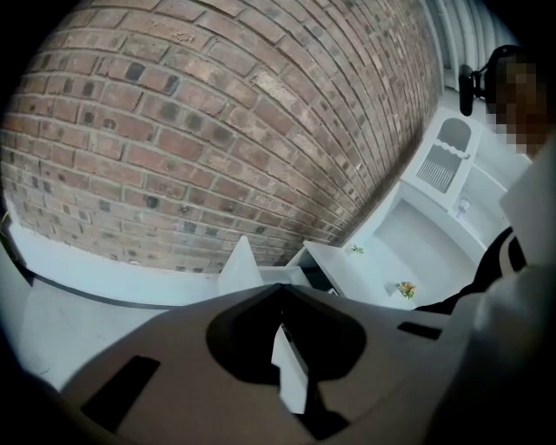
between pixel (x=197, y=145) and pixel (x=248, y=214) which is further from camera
pixel (x=248, y=214)
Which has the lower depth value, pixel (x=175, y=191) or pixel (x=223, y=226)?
pixel (x=175, y=191)
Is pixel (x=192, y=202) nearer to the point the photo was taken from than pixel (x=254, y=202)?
yes
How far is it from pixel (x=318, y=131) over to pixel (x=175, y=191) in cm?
46.0 cm
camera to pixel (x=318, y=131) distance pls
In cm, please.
36.3 cm
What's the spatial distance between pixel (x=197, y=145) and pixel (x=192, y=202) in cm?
16.1 cm
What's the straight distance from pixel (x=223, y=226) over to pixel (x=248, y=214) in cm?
9.7 cm
